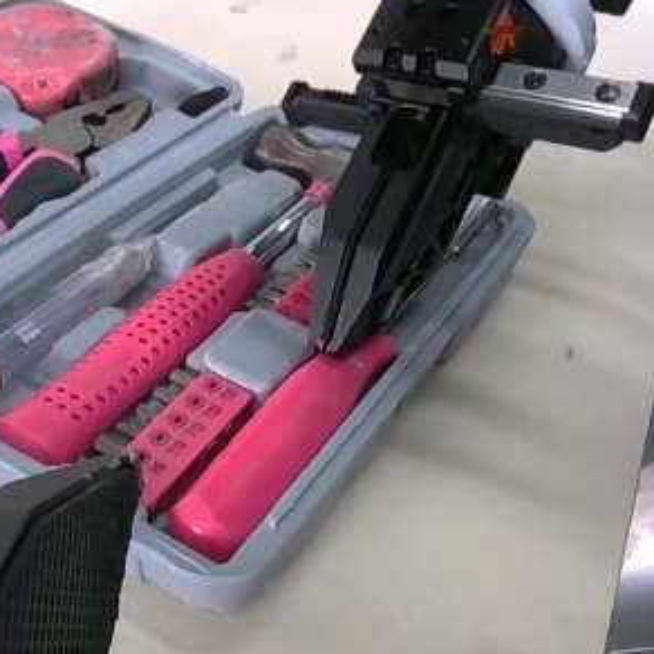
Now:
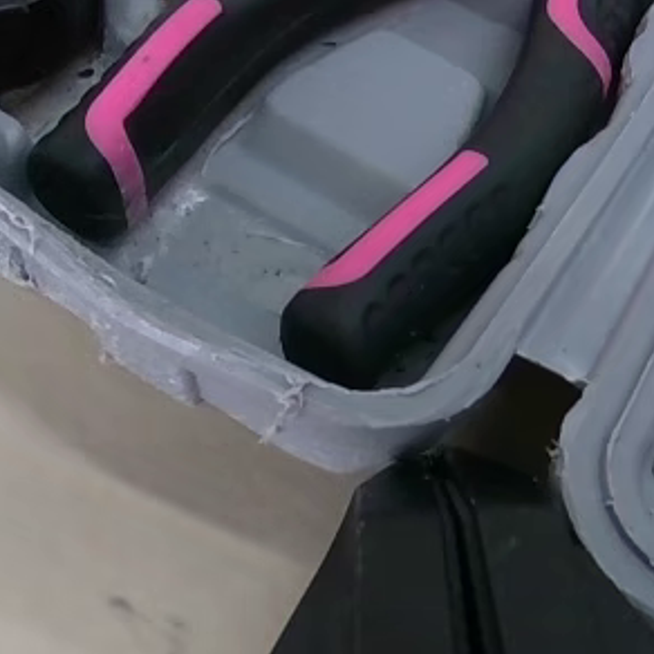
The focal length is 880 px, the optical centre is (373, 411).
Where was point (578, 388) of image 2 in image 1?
out of view
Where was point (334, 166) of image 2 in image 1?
out of view
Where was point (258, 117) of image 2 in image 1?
out of view
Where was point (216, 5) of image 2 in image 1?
out of view
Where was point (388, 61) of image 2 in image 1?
out of view
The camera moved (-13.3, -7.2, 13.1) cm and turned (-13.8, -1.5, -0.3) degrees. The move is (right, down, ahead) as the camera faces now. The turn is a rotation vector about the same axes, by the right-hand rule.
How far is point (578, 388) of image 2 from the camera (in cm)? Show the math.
Same point in image 1: out of view, so can't triangulate
Depth ≈ 8.3 cm
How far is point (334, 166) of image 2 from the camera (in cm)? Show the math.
Same point in image 1: out of view, so can't triangulate
Depth ≈ 10.5 cm
